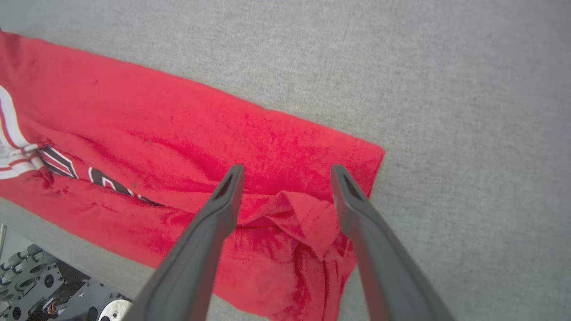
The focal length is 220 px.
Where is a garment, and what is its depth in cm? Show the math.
Position in the image: (116, 125)
Edges: (138, 261), (199, 83)
Span in pixels = √((199 − 138)² + (261 − 83)²) = 188 px
Real span ≈ 14.6 cm
Depth = focal length × real span / span in pixels = 220 × 14.6 / 188 = 17.1 cm
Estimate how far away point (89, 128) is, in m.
0.19
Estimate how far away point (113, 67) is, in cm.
19.0
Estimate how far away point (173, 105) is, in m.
0.17
